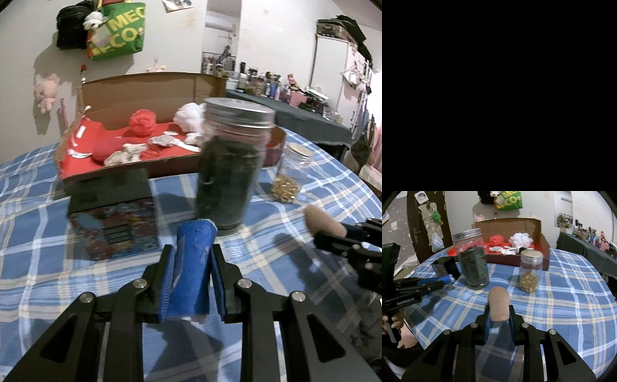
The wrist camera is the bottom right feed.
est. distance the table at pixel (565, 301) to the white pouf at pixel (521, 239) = 309 mm
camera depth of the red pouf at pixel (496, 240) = 384 mm
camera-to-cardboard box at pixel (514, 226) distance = 388 mm
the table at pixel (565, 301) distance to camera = 145 mm
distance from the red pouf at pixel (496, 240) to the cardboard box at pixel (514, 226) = 128 mm
